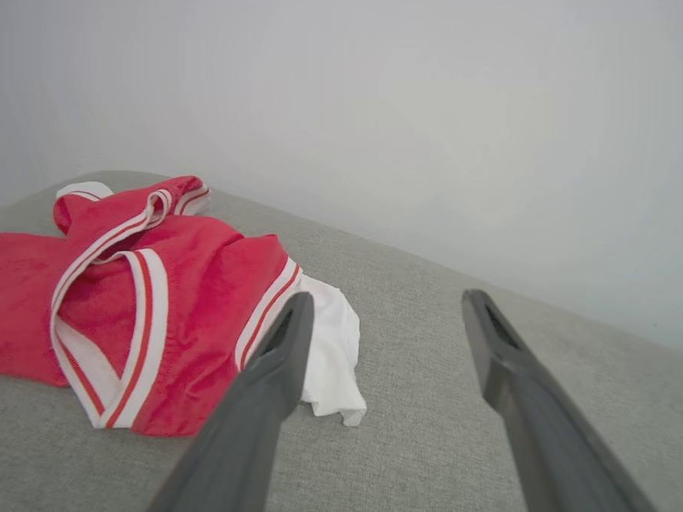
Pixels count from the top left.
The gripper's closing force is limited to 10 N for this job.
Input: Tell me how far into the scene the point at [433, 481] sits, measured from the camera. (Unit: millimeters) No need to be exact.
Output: About 227 mm
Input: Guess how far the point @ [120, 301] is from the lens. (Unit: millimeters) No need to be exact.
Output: About 231 mm
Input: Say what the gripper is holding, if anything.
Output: Nothing; it's open and empty.
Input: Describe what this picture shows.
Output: A red garment with white and red striped trim lies crumpled next to a white piece of fabric on a grey surface, with two dark gripper fingers in the foreground and a plain pale wall behind.
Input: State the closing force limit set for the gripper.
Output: 10 N
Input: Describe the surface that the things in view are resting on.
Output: They are resting on a plain grey surface that looks like fabric.
